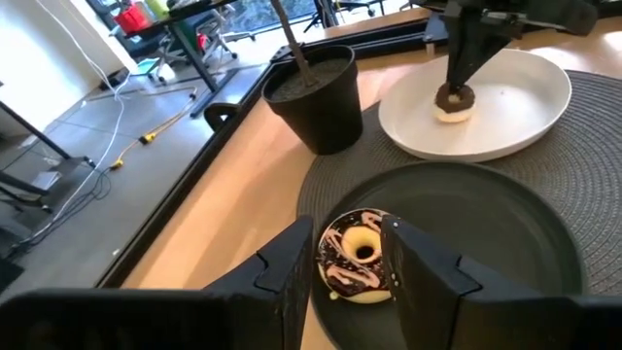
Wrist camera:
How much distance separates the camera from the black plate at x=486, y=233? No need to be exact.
Roughly 10 in.
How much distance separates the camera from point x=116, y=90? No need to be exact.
Roughly 180 in.
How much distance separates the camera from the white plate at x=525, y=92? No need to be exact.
Roughly 14 in.
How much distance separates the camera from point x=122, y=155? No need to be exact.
Roughly 115 in.
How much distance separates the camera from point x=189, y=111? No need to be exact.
Roughly 120 in.
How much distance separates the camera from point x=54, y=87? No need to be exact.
Roughly 163 in.
